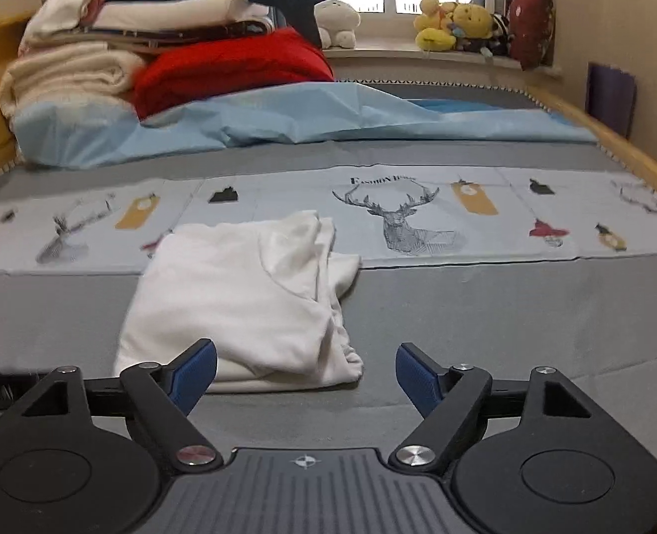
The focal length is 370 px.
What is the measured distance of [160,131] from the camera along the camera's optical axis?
0.913 meters

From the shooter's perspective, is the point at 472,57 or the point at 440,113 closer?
the point at 440,113

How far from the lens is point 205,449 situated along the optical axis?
0.191 ft

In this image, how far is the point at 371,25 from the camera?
170.1 cm

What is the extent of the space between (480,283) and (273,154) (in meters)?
0.557

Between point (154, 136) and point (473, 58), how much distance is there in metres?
1.225

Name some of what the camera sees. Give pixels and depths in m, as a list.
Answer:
- light blue sheet (260, 125): 0.859 m
- red blanket (230, 70): 0.846 m

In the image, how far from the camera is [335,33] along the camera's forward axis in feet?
4.240

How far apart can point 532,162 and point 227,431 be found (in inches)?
31.90

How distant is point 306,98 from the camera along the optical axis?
85.3 centimetres

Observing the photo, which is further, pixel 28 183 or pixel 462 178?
pixel 28 183

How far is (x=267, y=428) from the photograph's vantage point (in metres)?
0.306

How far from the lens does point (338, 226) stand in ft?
1.847

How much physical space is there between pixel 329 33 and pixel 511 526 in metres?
1.585

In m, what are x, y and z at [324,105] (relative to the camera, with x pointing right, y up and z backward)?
(-0.006, 0.390, -0.849)

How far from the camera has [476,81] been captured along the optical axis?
131.4 centimetres

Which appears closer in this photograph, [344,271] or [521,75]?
[344,271]

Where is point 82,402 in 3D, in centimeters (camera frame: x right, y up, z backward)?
(-5.3, -3.0, -6.5)
